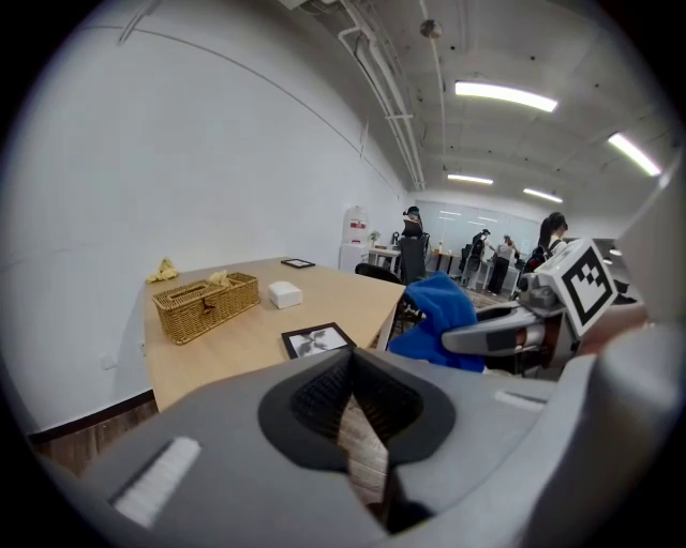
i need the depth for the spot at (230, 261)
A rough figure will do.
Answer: 92 cm
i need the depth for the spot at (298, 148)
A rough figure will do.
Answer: 111 cm
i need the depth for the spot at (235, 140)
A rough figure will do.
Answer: 71 cm
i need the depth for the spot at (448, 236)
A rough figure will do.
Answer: 398 cm
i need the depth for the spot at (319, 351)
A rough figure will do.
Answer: 32 cm
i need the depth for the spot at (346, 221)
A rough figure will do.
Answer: 190 cm
